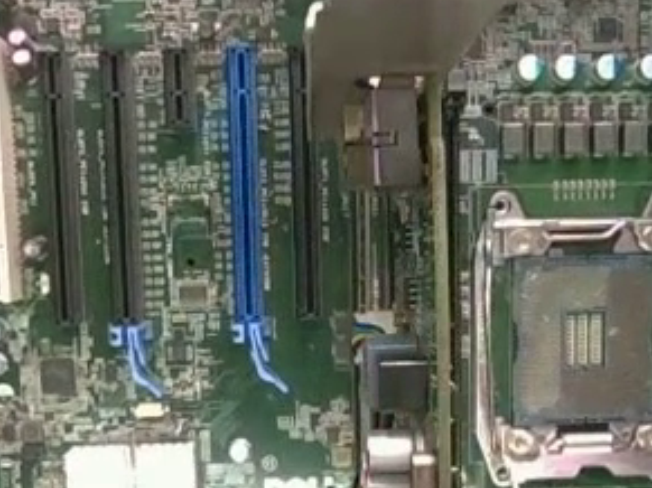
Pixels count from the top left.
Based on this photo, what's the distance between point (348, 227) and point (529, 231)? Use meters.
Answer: 0.061
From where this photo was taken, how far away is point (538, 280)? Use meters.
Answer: 0.302
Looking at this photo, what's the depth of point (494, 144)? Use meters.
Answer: 0.303
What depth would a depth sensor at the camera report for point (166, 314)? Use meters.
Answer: 0.300
